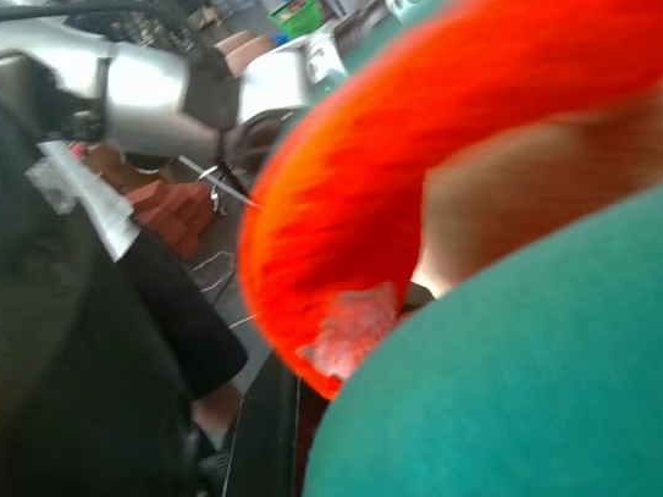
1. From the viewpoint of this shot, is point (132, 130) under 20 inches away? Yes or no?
yes
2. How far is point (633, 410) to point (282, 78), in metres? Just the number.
0.278
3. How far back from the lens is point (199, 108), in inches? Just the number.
11.4
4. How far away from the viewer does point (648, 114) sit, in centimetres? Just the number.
7.1
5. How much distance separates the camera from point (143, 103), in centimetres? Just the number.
28.1
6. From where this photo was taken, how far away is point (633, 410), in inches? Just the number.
1.7
